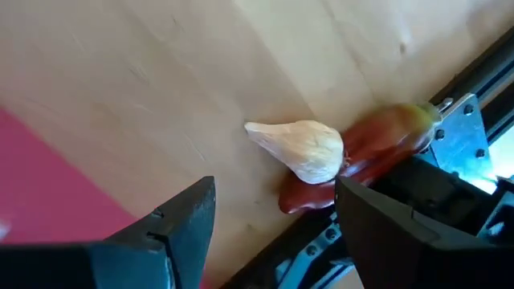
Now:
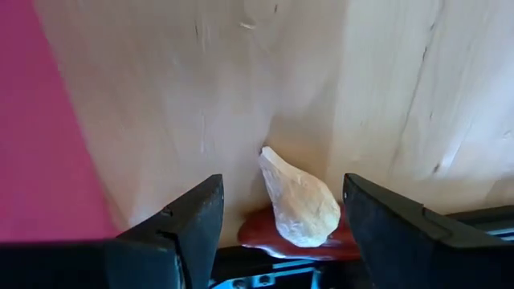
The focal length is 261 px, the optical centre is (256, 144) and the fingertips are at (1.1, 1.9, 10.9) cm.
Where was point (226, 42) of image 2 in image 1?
[158, 66]
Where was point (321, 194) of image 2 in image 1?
[312, 129]
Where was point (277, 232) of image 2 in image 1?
[308, 182]
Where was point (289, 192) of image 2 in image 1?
[286, 143]
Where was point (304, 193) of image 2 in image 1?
[298, 136]
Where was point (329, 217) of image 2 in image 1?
[329, 142]
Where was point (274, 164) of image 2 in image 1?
[261, 131]
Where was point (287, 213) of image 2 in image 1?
[295, 160]
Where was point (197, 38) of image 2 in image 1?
[138, 78]
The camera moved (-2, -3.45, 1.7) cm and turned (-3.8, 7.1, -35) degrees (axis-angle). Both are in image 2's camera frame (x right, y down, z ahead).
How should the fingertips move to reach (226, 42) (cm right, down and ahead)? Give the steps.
Match in image 1: (158, 66)
Lens distortion: small
Corrected for the turn = (158, 66) rotated by (3.8, -7.1, 35) degrees = (192, -12)
Parallax in y = -12 - 42 = -54 px
Pixels from centre = -12 - 144 = -156 px
Depth = (focal length * move down - pixels from centre * move ahead) / parallax = (261 * (-3.45) - (-156) * 1.7) / (-54) = (-900.45 - (-265.2)) / (-54) = -635.25 / (-54) = 11.8 cm
Right of the camera = (x - centre x) * depth / focal length = (226 - 256) * 11.8 / 261 = -1.4 cm
Down from the camera = (y - centre y) * depth / focal length = (42 - 144) * 11.8 / 261 = -4.6 cm
From the fingertips = (right, down, depth) - fingertips = (-1.4, -4.6, 11.8) - (1.1, 1.9, 10.9) = (-2.5, -6.5, 0.9) cm
Would closing now pinch that exact spot? no
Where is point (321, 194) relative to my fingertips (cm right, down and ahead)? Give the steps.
Match in image 1: (312, 129)
Lens distortion: small
Corrected for the turn = (312, 129) rotated by (3.8, -7.1, 35) degrees = (284, 138)
Parallax in y = 138 - 194 = -56 px
Pixels from centre = 138 - 144 = -6 px
Depth = (focal length * move down - pixels from centre * move ahead) / parallax = (261 * (-3.45) - (-6) * 1.7) / (-56) = (-900.45 - (-10.2)) / (-56) = -890.25 / (-56) = 15.9 cm
Right of the camera = (x - centre x) * depth / focal length = (321 - 256) * 15.9 / 261 = 4.0 cm
Down from the camera = (y - centre y) * depth / focal length = (194 - 144) * 15.9 / 261 = 3.0 cm
From the fingertips = (right, down, depth) - fingertips = (4.0, 3.0, 15.9) - (1.1, 1.9, 10.9) = (2.9, 1.1, 5.0) cm
Would closing now pinch that exact spot? no
